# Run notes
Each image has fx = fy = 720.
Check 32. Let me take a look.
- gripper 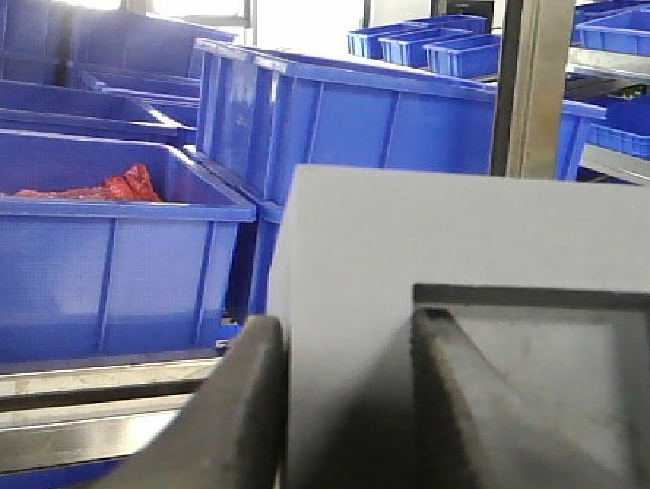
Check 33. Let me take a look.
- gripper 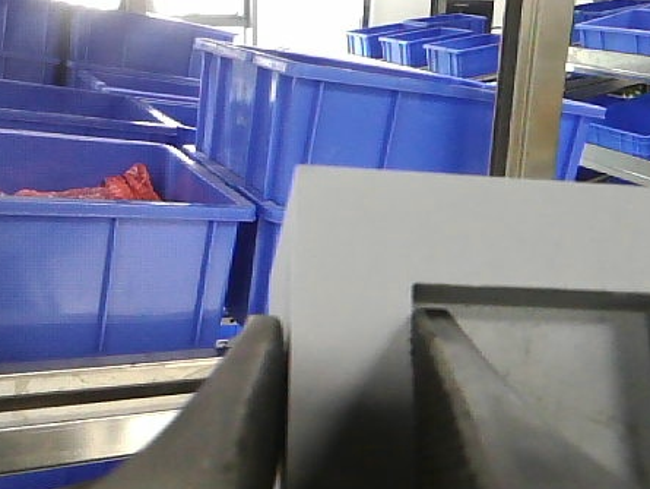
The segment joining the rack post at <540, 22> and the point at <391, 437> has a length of 27.8 inches.
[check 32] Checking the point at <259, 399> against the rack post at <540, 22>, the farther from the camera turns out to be the rack post at <540, 22>.
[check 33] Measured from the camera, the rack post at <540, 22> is 29.1 inches away.
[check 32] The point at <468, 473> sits 3.3 inches from the camera.
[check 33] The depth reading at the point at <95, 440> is 27.0 inches.
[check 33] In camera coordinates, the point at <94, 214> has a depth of 27.4 inches.
